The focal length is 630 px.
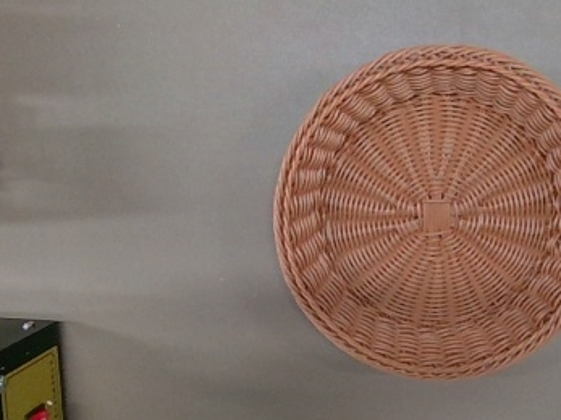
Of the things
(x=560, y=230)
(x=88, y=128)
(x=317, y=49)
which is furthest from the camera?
(x=88, y=128)

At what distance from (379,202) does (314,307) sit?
115 mm

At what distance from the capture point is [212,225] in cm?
63.2

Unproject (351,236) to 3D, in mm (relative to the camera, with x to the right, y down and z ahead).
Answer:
(68, 26, 596)

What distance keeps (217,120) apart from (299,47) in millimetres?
103

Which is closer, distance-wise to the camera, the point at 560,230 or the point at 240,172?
the point at 560,230

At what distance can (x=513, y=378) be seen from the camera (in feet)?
1.938

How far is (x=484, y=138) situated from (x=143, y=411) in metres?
0.443

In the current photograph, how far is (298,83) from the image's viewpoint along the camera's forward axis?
603 mm

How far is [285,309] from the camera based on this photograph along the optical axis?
62.6 cm

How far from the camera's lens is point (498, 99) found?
0.546 m

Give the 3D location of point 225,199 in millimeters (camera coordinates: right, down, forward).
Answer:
(-52, -9, 627)

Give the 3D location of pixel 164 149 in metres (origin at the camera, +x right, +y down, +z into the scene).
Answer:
(-0.109, -0.056, 0.633)

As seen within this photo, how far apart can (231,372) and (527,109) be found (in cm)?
38.3

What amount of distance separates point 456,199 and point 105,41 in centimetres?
35.9

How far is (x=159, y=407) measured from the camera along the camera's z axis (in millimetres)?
662

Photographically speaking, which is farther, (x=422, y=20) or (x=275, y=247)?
(x=275, y=247)

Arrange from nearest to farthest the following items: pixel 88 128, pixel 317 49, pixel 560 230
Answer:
pixel 560 230
pixel 317 49
pixel 88 128

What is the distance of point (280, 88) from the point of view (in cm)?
60.7

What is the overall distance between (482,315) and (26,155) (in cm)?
46.9

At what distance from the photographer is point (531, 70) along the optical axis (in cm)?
50.9

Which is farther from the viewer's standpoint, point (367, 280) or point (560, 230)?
point (367, 280)

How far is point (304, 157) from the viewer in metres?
0.562
